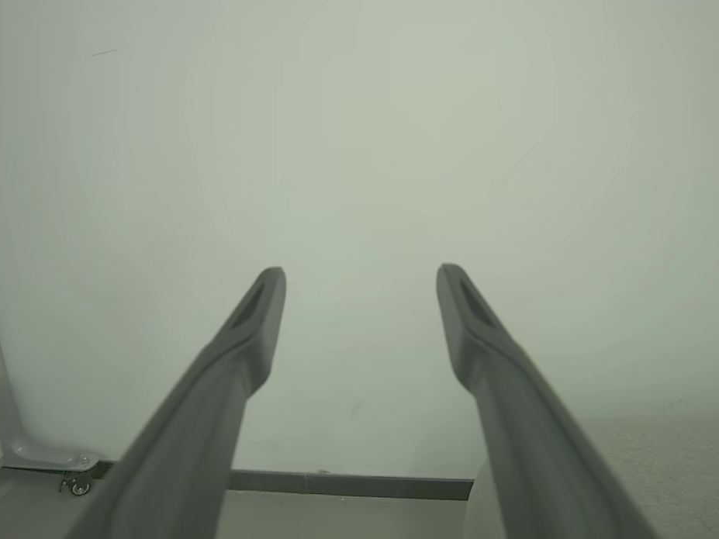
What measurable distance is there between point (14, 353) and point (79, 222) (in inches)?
14.35

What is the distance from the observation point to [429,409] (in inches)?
29.75

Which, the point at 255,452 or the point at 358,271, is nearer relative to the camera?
the point at 358,271

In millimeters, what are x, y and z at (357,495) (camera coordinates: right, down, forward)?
(-3, 490, 805)

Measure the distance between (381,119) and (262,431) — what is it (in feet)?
2.15

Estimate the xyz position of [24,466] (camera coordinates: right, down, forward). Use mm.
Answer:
(-750, 440, 779)

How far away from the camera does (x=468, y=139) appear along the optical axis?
2.092 ft

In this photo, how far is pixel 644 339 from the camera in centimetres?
68.7

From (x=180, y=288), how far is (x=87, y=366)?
0.992ft

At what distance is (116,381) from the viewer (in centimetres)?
79.4

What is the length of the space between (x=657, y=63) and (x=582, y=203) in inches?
8.52

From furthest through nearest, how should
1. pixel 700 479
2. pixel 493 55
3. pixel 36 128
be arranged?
pixel 36 128
pixel 493 55
pixel 700 479

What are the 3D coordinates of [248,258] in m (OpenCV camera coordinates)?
(-0.208, -0.021, 0.715)

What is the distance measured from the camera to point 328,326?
73.0 cm

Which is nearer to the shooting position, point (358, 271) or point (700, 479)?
point (700, 479)

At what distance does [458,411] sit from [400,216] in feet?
1.30

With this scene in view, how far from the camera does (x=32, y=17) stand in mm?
644

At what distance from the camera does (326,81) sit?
638 mm

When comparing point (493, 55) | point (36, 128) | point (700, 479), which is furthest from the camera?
point (36, 128)

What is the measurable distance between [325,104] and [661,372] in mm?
757

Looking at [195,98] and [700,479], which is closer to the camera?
[700,479]

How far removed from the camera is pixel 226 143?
0.67 metres

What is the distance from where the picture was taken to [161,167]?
0.69 meters
